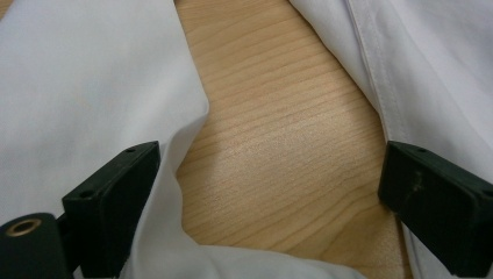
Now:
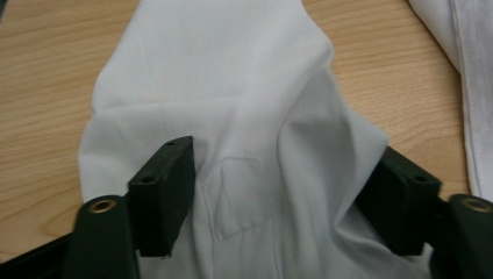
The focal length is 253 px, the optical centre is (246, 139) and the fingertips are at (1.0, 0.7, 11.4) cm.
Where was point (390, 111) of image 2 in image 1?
[312, 181]
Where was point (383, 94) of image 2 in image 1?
[302, 160]
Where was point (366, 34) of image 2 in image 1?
[275, 81]
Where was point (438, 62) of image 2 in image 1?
[358, 105]
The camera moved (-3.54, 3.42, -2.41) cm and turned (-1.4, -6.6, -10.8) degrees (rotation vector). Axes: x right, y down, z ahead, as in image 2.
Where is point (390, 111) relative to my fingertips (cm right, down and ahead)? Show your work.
Same point in image 1: (312, 181)
Lens distortion: small
With the camera's turn undone = (312, 181) rotated by (1.4, 6.6, 10.8) degrees = (335, 191)
Parallax in y = 191 - 111 = 80 px
Pixels from centre = 191 - 139 = 52 px
Depth = (focal length × move down - pixels from centre × move ahead) / parallax = (253 × 3.42 - 52 × (-2.41)) / 80 = (865.26 - (-125.32)) / 80 = 990.58 / 80 = 12.4 cm
Right of the camera = (x - centre x) × depth / focal length = (390 - 246) × 12.4 / 253 = 7.1 cm
Down from the camera = (y - centre y) × depth / focal length = (111 - 139) × 12.4 / 253 = -1.4 cm
Offset = (right, down, depth) - fingertips = (7.1, -1.4, 12.4) - (1.0, 0.7, 11.4) = (6.1, -2.1, 1.0) cm
Between the fingers? no
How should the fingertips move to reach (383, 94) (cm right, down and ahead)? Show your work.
Same point in image 1: (302, 160)
Lens distortion: small
With the camera's turn undone = (302, 160) rotated by (1.4, 6.6, 10.8) degrees = (329, 168)
Parallax in y = 168 - 94 = 74 px
Pixels from centre = 168 - 139 = 29 px
Depth = (focal length × move down - pixels from centre × move ahead) / parallax = (253 × 3.42 - 29 × (-2.41)) / 74 = (865.26 - (-69.89)) / 74 = 935.15 / 74 = 12.6 cm
Right of the camera = (x - centre x) × depth / focal length = (383 - 246) × 12.6 / 253 = 6.8 cm
Down from the camera = (y - centre y) × depth / focal length = (94 - 139) × 12.6 / 253 = -2.2 cm
Offset = (right, down, depth) - fingertips = (6.8, -2.2, 12.6) - (1.0, 0.7, 11.4) = (5.8, -2.9, 1.2) cm
Between the fingers? no
